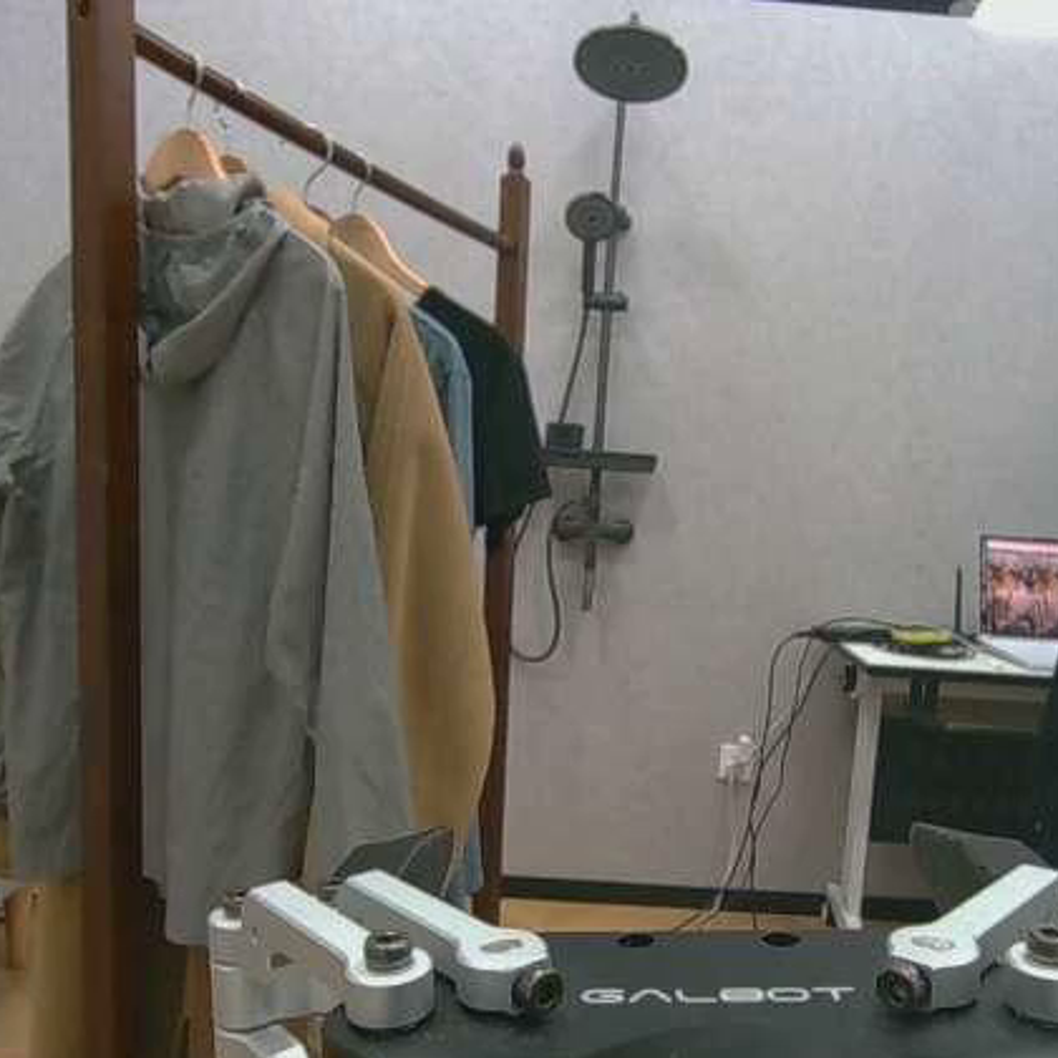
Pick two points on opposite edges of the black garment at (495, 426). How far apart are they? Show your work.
Physical size ~ 24.0 cm
Edges: (465, 307), (518, 517)
Size in pixels = sqrt((518 - 465)**2 + (517 - 307)**2) = 217 px
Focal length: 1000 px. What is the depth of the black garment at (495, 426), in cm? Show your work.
Depth = focal length * physical size / size in pixels = 1000 * 24.0 / 217 = 110.6 cm
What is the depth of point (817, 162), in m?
2.33
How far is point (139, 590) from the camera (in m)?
0.87
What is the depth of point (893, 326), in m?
2.38
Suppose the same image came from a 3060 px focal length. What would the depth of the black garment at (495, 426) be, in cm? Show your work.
Depth = focal length * physical size / size in pixels = 3060 * 24.0 / 217 = 338.4 cm
